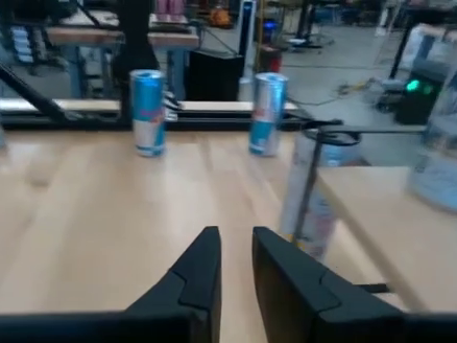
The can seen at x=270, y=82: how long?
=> 13.9 cm
